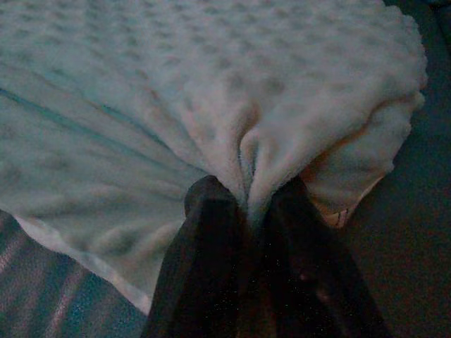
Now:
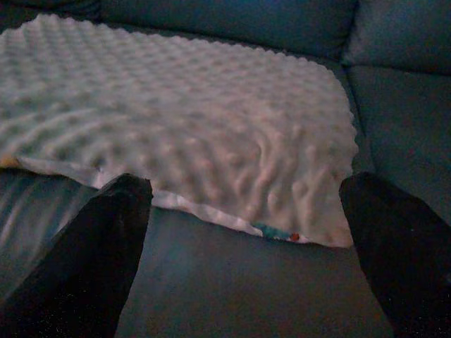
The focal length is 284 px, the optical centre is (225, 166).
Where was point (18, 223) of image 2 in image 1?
out of view
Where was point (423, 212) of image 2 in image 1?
on the gripper
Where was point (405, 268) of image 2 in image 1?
on the gripper
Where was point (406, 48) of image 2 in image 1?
out of view
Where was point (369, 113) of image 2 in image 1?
out of view
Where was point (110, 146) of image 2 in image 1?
out of view
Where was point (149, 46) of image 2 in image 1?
out of view
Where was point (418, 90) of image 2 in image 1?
out of view
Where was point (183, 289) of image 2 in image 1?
out of view
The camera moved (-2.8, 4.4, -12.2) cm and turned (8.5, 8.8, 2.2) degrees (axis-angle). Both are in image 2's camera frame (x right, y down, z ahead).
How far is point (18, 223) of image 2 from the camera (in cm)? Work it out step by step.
In image 1: out of view, so can't triangulate
Depth by eye ~ 20.9 cm
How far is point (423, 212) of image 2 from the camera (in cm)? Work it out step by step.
In image 1: it moves with the camera, so can't triangulate
Depth by eye ~ 7.0 cm
